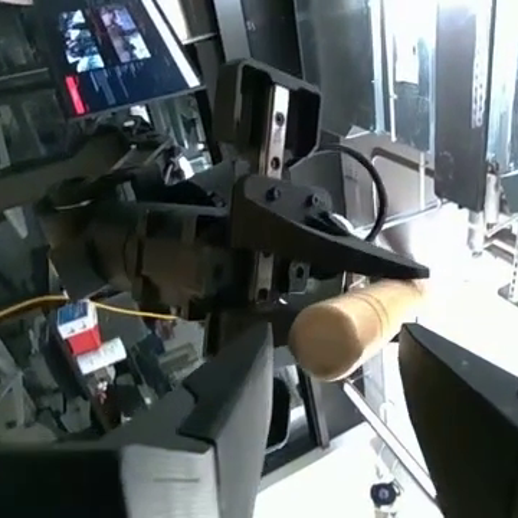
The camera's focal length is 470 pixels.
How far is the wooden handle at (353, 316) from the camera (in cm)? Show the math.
True size ≈ 1.6 cm
Endpoints: (338, 297), (379, 347)
Apparent size = √((379 - 338)² + (347 - 297)²) = 65 px
Distance from the camera = focal length · true size / apparent size = 470 · 1.6 / 65 = 11.6 cm
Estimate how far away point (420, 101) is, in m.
2.449
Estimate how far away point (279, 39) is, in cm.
339.6
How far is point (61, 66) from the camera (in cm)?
106.9
